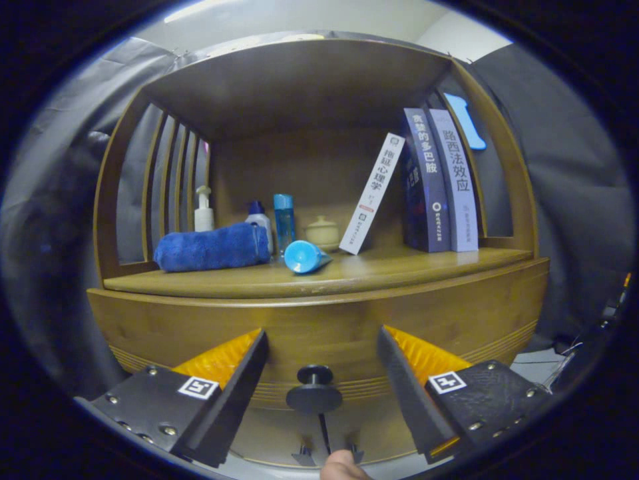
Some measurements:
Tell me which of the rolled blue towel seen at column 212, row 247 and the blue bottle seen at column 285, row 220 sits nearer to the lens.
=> rolled blue towel
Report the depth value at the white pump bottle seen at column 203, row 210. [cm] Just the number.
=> 45.4
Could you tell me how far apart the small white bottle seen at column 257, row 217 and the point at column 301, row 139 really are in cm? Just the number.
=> 28.6
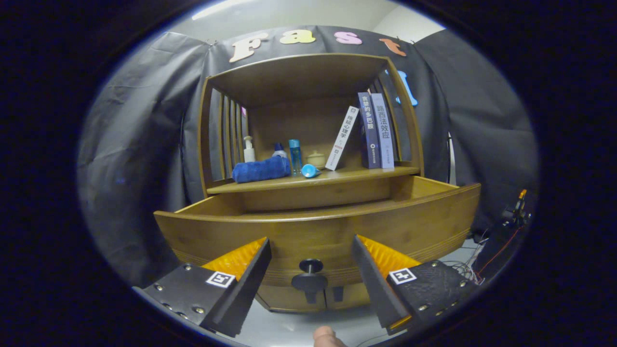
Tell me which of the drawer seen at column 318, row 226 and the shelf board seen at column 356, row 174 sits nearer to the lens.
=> drawer
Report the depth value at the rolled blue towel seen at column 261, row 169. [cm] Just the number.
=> 44.2
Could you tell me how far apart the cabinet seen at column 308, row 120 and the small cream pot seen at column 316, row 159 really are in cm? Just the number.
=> 24.5
